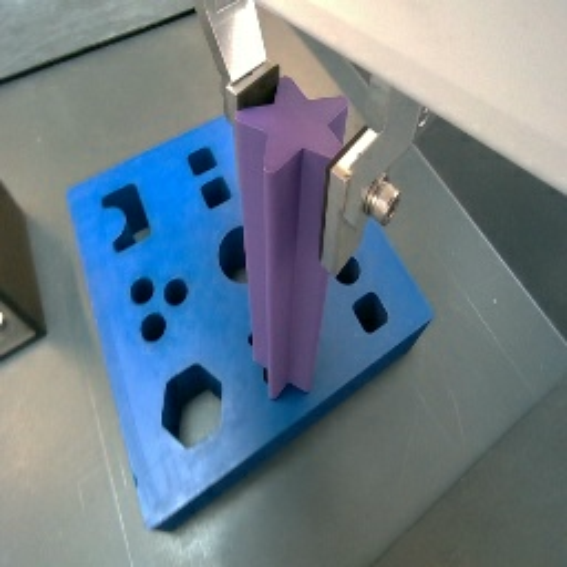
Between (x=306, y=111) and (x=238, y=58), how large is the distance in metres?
0.03

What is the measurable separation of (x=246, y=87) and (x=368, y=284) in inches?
6.83

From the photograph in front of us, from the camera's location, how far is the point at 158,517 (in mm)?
205

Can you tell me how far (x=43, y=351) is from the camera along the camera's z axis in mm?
294

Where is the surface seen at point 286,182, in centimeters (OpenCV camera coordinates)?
(0.3, -2.6, 12.0)

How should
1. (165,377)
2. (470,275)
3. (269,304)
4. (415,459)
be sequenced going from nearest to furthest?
(269,304), (165,377), (415,459), (470,275)

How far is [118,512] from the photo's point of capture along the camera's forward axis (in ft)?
0.82

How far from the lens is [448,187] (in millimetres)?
371

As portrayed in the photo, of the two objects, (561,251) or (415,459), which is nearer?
(415,459)

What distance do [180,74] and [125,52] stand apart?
8.5 cm

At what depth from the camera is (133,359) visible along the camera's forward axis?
241mm

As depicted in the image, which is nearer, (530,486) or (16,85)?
(530,486)

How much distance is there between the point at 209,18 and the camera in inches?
4.56

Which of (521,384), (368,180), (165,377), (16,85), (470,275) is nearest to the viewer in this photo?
(368,180)

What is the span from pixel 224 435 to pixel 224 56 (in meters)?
0.17

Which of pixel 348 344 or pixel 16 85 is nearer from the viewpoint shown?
pixel 348 344

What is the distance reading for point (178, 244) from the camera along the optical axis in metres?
0.28

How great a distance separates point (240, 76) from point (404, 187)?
0.29 meters

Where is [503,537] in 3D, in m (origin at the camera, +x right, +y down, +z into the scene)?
(0.152, 0.128, 0.230)

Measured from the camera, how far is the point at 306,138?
0.12 m

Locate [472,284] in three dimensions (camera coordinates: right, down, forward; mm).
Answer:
(187, 1, 328)

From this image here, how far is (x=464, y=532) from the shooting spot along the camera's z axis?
0.756 feet

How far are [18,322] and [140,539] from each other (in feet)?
0.53
